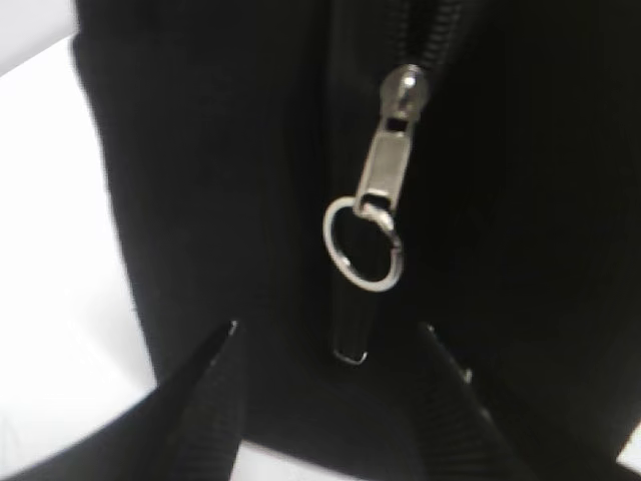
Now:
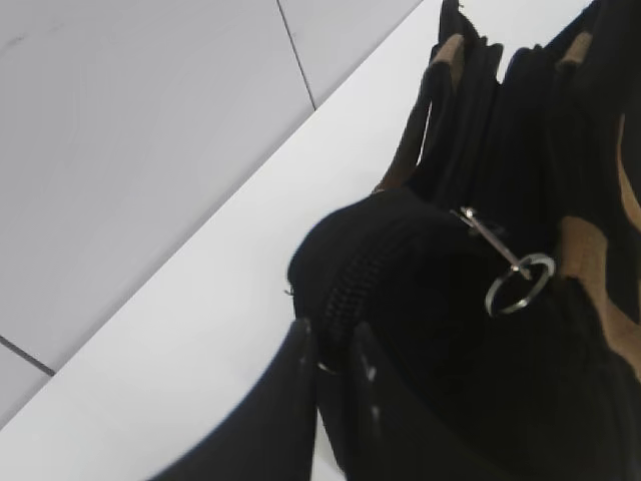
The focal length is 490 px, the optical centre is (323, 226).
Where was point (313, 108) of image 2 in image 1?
out of view
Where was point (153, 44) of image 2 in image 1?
out of view
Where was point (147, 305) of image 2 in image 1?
out of view
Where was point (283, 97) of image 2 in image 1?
out of view
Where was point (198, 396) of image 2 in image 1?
out of view
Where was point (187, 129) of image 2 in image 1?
out of view
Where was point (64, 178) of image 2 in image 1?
out of view
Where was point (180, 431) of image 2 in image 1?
out of view
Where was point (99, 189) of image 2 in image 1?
out of view
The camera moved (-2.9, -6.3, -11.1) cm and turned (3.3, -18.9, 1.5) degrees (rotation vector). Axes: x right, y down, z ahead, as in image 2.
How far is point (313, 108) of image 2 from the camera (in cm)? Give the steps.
In image 1: out of view, so can't triangulate
Estimated depth ≈ 62.6 cm
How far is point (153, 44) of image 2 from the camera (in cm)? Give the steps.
In image 1: out of view, so can't triangulate
Estimated depth ≈ 43.5 cm
